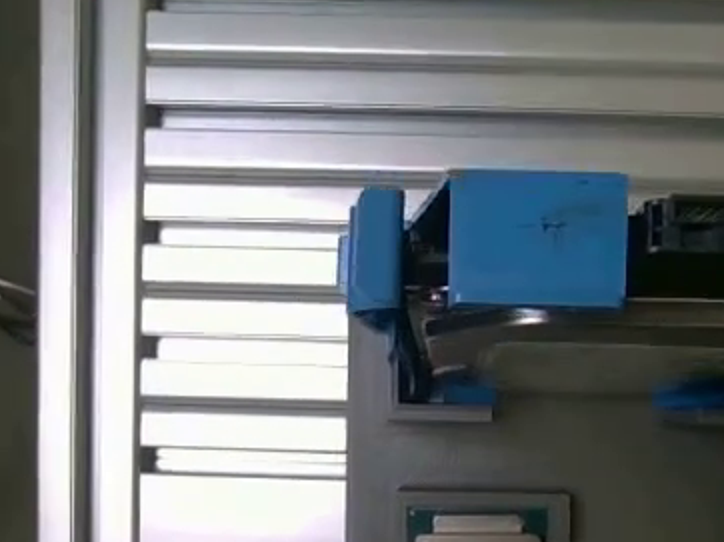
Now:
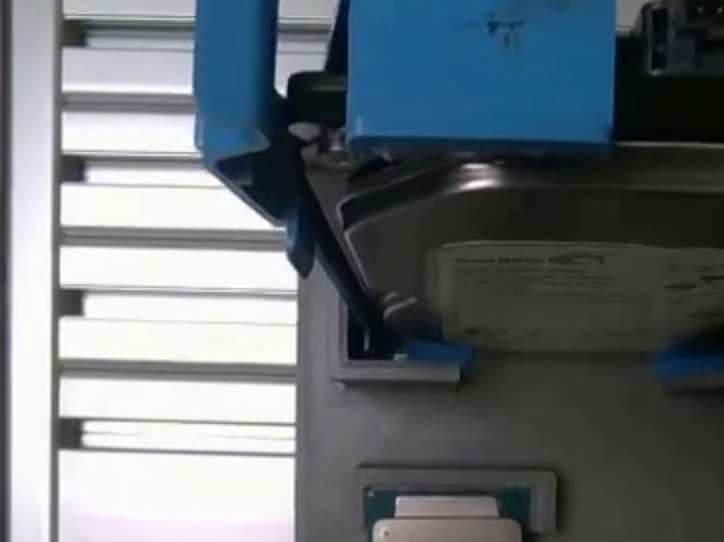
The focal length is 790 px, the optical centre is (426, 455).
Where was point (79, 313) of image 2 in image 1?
[156, 355]
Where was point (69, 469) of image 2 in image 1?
[147, 490]
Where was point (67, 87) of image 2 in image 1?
[149, 161]
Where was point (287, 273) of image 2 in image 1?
[339, 323]
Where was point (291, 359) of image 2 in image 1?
[342, 395]
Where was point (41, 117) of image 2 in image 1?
[125, 190]
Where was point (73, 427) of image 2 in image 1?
[150, 453]
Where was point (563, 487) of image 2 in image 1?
[576, 507]
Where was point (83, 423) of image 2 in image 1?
[158, 450]
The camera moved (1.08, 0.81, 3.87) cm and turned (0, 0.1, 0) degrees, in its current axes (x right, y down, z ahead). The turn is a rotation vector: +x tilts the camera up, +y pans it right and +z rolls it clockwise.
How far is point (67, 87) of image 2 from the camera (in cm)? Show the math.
In image 1: (149, 161)
Lens distortion: small
Corrected for the turn = (149, 161) rotated by (0, -0.1, 0) degrees = (147, 161)
Shift in x = 147 − 67 = 80 px
Pixels from centre = 147 − 426 = -279 px
Depth = (focal length × move right − pixels from centre × move ahead) ÷ shift = (790 × 1.08 − (-279) × 3.87) ÷ 80 = (853.2 − (-1079.73)) ÷ 80 = 1932.93 ÷ 80 = 24.2 cm
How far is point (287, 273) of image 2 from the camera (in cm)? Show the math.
In image 1: (339, 323)
Lens distortion: small
Corrected for the turn = (339, 323) rotated by (0, -0.1, 0) degrees = (338, 323)
Shift in x = 338 − 287 = 51 px
Pixels from centre = 338 − 426 = -88 px
Depth = (focal length × move right − pixels from centre × move ahead) ÷ shift = (790 × 1.08 − (-88) × 3.87) ÷ 51 = (853.2 − (-340.56)) ÷ 51 = 1193.76 ÷ 51 = 23.4 cm
